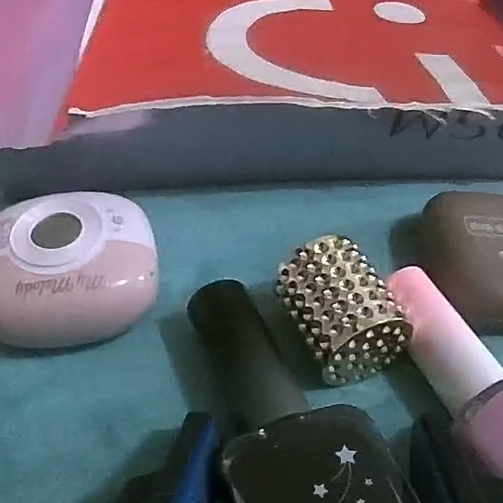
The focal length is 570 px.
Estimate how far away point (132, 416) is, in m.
0.13
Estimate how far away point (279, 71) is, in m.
0.25
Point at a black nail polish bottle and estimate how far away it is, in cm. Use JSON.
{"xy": [317, 493], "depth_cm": 10.1}
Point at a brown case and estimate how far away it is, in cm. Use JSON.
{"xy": [500, 259], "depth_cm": 15.7}
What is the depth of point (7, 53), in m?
0.17
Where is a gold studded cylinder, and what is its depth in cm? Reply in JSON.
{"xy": [344, 309], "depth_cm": 13.4}
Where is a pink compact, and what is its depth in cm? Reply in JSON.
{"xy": [66, 277], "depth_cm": 12.5}
